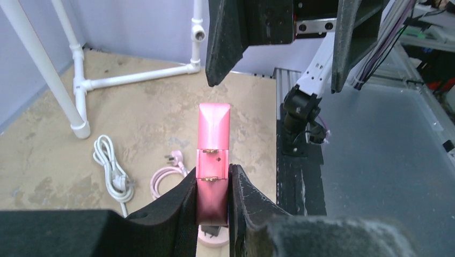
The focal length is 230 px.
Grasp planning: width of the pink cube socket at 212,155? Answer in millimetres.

Looks like 16 mm.

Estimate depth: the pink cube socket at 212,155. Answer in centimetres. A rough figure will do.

Estimated at 11 cm.

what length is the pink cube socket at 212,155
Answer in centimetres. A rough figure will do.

6 cm, roughly.

